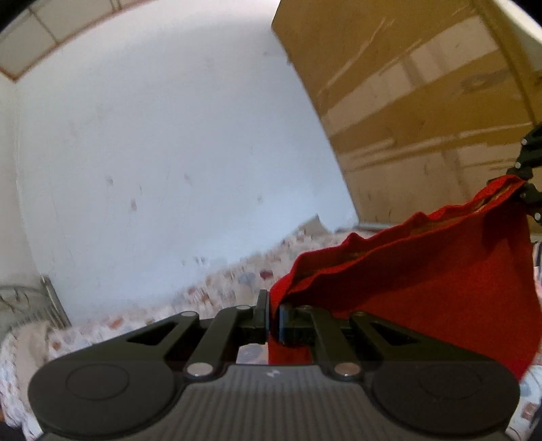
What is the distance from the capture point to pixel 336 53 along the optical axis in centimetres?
106.5

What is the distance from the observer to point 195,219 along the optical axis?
150.4 centimetres

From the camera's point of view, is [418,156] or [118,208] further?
[118,208]

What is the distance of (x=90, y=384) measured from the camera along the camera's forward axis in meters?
0.04

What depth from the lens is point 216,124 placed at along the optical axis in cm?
148.0

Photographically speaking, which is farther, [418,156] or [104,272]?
[104,272]

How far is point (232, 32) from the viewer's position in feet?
4.65

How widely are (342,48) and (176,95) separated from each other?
1.08 m

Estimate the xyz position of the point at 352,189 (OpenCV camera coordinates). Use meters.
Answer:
(0.533, -0.310, 1.640)

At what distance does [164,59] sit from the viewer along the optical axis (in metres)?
1.34

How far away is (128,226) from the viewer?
141.1cm

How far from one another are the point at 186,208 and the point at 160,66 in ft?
3.48

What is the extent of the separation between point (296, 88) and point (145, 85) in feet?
3.52

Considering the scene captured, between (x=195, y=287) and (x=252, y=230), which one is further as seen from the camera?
(x=252, y=230)

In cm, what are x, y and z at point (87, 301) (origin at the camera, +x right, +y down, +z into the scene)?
(-130.7, 46.0, 136.5)

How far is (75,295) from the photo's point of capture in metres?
1.34

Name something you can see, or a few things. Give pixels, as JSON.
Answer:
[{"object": "small garment", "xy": [440, 271]}, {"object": "floral bedsheet", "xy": [210, 288]}]

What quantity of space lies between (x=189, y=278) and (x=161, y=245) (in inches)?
10.89
